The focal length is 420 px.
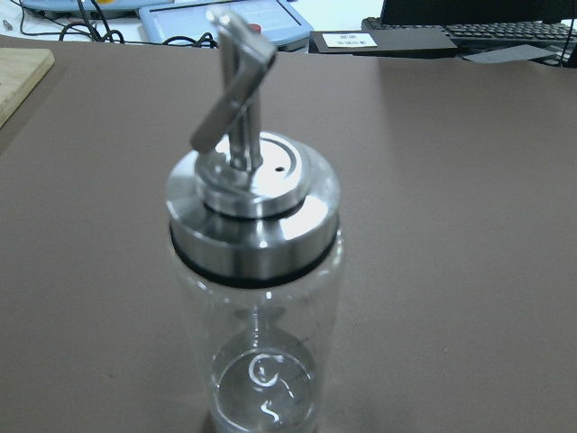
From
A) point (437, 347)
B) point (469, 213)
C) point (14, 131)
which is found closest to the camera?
point (437, 347)

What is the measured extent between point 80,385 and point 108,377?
15 mm

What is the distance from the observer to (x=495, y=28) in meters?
0.81

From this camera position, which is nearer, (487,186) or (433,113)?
(487,186)

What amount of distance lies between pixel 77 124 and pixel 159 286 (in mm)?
226

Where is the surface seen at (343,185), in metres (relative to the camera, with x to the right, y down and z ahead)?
(0.048, -0.026, 0.370)

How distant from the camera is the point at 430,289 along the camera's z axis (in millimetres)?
296

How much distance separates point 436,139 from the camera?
0.43 metres

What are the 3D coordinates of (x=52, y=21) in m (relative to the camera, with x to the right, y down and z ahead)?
(-0.476, -0.390, 0.834)

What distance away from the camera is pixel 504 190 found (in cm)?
37.4

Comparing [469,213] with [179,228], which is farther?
[469,213]

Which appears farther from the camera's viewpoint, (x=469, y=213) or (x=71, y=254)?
(x=469, y=213)

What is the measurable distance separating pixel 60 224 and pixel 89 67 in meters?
0.26

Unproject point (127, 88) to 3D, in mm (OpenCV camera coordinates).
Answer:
(-182, -142, 468)

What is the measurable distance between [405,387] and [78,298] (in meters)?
0.22

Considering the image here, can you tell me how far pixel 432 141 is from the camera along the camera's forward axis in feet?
1.39

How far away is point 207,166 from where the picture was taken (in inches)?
4.57

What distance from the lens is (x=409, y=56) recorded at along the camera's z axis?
0.66m

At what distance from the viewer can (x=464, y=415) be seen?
23.6 centimetres

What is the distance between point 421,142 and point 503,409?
260 millimetres

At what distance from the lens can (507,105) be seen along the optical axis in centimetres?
47.7

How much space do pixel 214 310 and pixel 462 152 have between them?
35.5cm

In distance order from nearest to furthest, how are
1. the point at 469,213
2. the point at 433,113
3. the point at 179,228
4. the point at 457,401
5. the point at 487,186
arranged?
the point at 179,228
the point at 457,401
the point at 469,213
the point at 487,186
the point at 433,113
